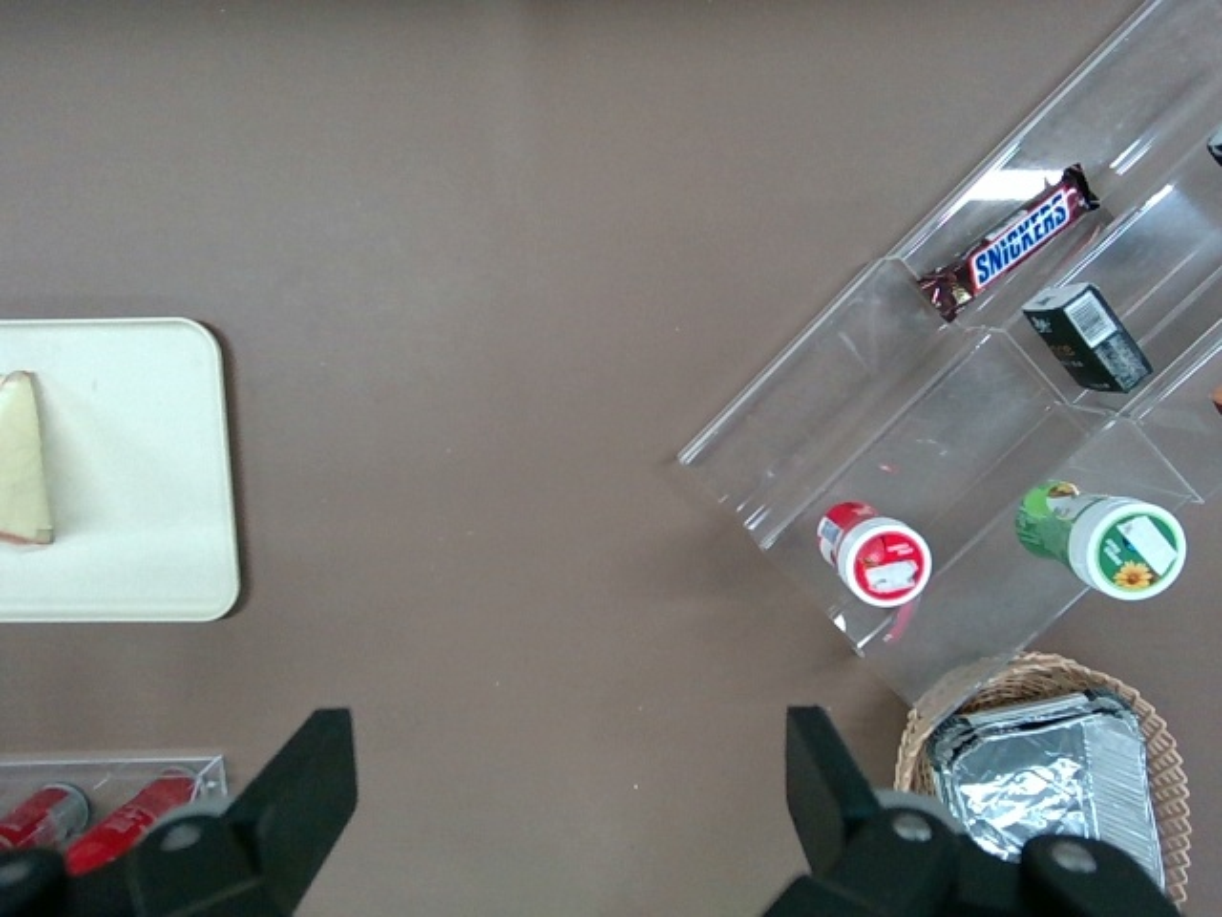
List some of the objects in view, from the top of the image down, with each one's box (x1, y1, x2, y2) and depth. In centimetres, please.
- brown candy bar: [920, 164, 1098, 321], 52.4 cm
- black small box: [1023, 283, 1153, 394], 46.6 cm
- red white plastic container: [817, 502, 932, 608], 41.9 cm

